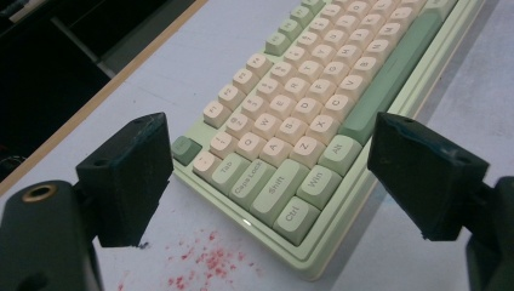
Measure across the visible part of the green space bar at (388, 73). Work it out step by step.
Physical size ≈ 1.8 cm
Endpoints: (381, 68), (402, 83)
Apparent size = sqrt((402 - 381)^2 + (83 - 68)^2) = 26 px
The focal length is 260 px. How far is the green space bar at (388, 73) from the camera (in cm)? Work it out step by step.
Depth = focal length * physical size / apparent size = 260 * 1.8 / 26 = 18.0 cm
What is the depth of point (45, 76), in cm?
137.7
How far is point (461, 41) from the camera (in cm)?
19.7
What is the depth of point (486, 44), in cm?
18.8
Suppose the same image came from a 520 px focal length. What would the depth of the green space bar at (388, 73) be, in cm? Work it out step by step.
Depth = focal length * physical size / apparent size = 520 * 1.8 / 26 = 36.0 cm
